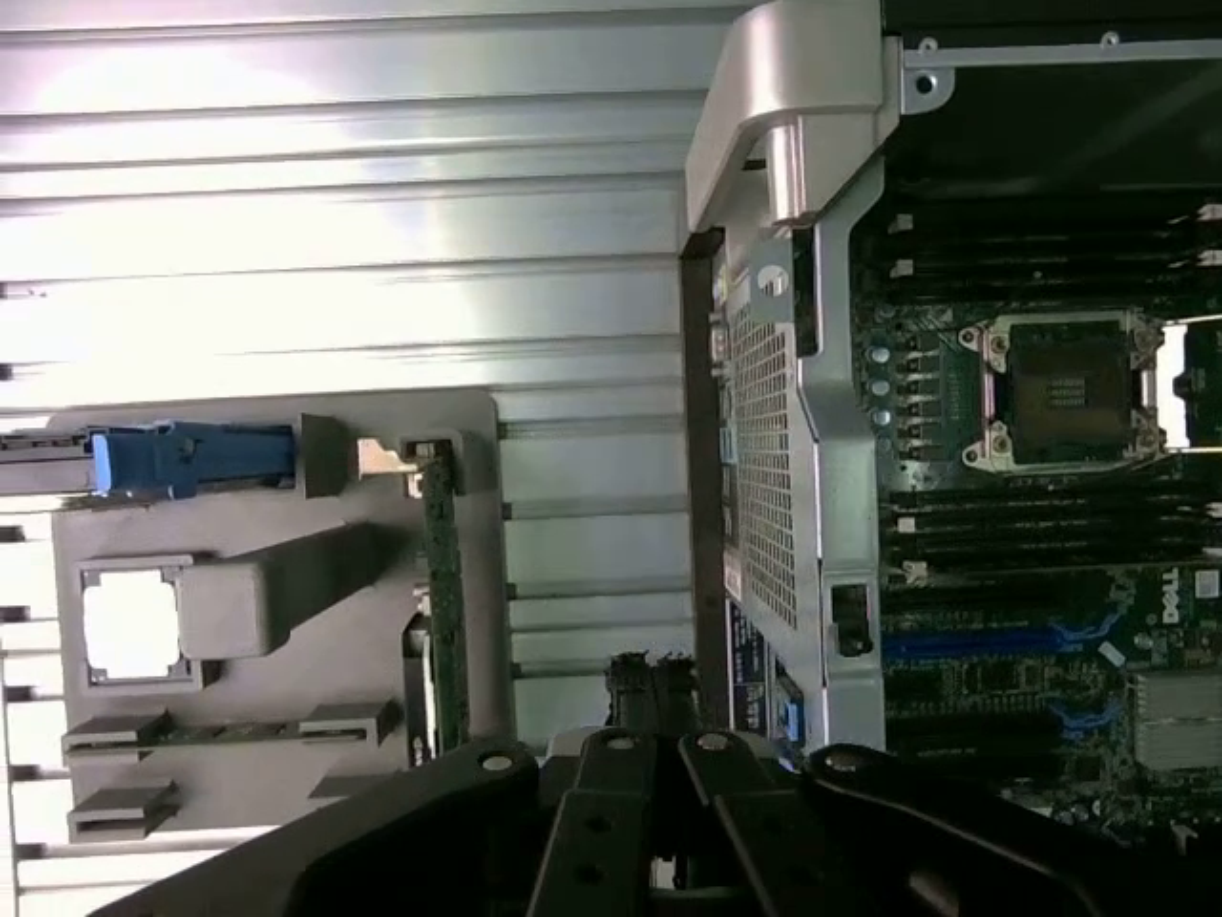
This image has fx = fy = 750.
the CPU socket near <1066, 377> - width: 0.082 metres
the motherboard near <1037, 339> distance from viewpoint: 0.351 metres
